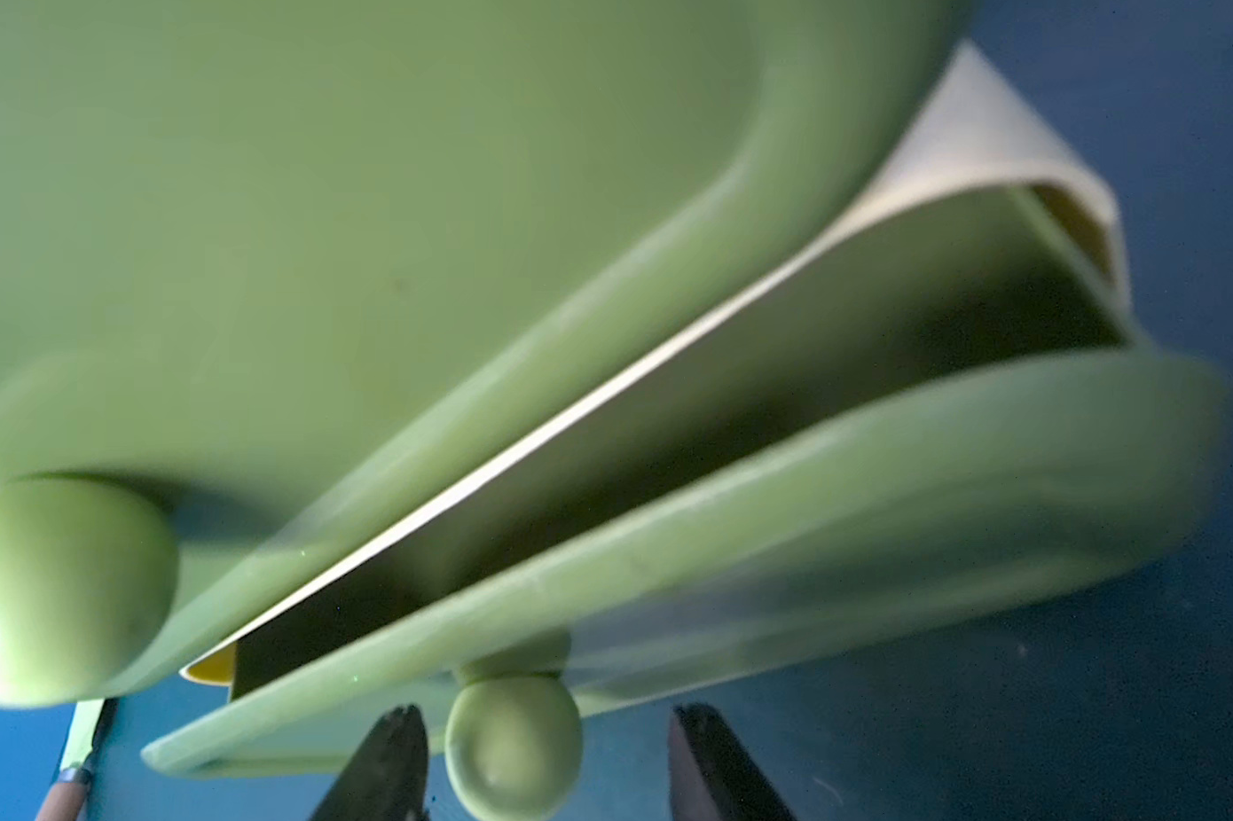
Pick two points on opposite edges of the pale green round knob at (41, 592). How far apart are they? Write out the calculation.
True size ≈ 2.2 cm
Endpoints: (33, 707), (51, 477)
Size in the image = √((51 - 33)² + (707 - 477)²) = 231 px
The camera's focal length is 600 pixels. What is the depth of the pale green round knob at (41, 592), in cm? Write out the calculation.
Depth = focal length × true size / size in the image = 600 × 2.2 / 231 = 5.7 cm
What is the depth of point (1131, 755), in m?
0.08
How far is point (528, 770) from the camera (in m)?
0.09
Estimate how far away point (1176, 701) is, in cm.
8.1
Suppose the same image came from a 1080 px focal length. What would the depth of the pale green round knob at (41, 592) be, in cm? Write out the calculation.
Depth = focal length × true size / size in the image = 1080 × 2.2 / 231 = 10.3 cm
